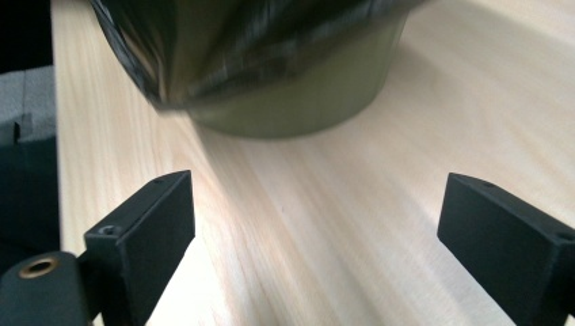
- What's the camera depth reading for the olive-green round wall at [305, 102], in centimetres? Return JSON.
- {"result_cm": 16.1}
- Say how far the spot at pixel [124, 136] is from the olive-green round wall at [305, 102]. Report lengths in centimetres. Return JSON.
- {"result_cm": 12.2}
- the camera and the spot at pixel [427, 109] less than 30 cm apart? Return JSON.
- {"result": true}
